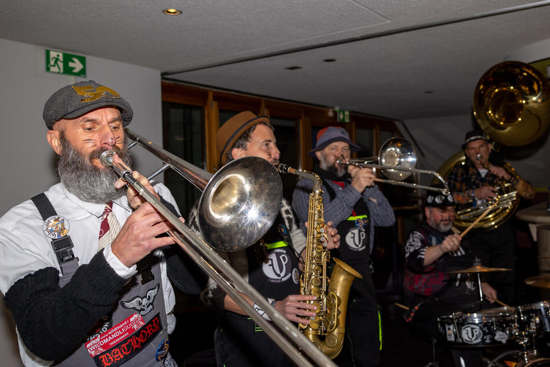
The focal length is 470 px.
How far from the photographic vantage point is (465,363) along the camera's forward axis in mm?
3496

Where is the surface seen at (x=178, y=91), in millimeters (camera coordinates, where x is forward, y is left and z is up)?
(5666, 1150, 1097)

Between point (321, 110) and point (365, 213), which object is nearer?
point (365, 213)

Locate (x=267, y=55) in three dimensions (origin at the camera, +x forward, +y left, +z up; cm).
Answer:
(448, 7, 121)

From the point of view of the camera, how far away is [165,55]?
14.5ft

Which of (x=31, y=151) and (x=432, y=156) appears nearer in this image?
(x=31, y=151)

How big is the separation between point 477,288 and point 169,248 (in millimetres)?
2843

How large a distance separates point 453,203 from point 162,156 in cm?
284

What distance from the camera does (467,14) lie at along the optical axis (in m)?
3.57

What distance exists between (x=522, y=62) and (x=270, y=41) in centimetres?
251

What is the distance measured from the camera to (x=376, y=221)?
3.92 metres

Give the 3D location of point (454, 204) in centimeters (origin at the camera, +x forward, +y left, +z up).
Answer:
(386, -146, -17)

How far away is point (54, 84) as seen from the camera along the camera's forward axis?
4159 mm

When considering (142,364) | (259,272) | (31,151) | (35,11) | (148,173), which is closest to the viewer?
(142,364)

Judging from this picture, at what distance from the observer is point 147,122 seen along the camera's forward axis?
16.1 ft

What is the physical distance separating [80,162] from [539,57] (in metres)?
4.48

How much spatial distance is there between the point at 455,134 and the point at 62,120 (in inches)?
385

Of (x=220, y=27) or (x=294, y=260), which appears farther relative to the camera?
(x=220, y=27)

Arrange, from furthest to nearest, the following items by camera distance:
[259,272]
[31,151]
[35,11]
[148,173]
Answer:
[148,173] > [31,151] > [35,11] > [259,272]

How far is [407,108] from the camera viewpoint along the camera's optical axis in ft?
28.8

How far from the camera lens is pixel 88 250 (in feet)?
5.18

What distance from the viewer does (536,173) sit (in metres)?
9.68

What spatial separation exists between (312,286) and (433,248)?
1.58 m
